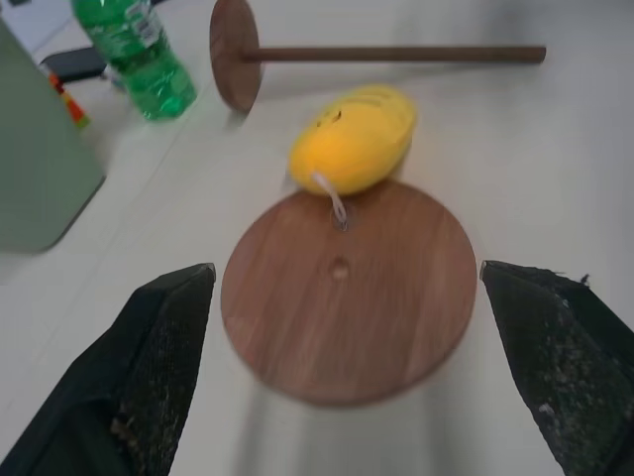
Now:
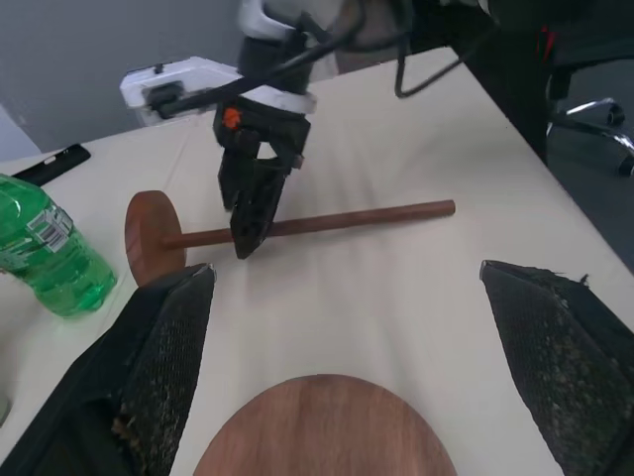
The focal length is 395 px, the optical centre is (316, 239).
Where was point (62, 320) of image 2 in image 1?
[148, 122]
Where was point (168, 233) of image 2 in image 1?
[247, 44]
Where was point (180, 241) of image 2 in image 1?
[258, 54]
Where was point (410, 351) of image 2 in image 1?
[459, 174]
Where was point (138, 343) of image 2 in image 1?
on the gripper
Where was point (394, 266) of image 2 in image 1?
[464, 104]
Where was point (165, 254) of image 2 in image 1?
[244, 64]
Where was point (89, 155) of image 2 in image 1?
out of view
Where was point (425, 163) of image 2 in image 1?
[527, 14]
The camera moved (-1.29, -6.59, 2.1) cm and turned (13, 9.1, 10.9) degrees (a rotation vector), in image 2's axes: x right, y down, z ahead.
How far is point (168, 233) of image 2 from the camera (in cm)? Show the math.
Same point in image 1: (247, 44)
Lens distortion: small
Corrected for the turn = (247, 44) rotated by (-13, -9.1, -10.9) degrees = (161, 161)
Shift in y = 161 - 233 = -72 px
Pixels from centre = 161 - 239 = -78 px
Depth = (focal length * move down - pixels from centre * move ahead) / shift = (395 * (-6.59) - (-78) * 2.1) / (-72) = (-2603.05 - (-163.8)) / (-72) = -2439.25 / (-72) = 33.9 cm
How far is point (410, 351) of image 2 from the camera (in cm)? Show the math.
Same point in image 1: (459, 174)
Lens distortion: small
Corrected for the turn = (459, 174) rotated by (-13, -9.1, -10.9) degrees = (384, 246)
Shift in y = 246 - 351 = -105 px
Pixels from centre = 246 - 239 = 7 px
Depth = (focal length * move down - pixels from centre * move ahead) / shift = (395 * (-6.59) - 7 * 2.1) / (-105) = (-2603.05 - 14.7) / (-105) = -2617.75 / (-105) = 24.9 cm
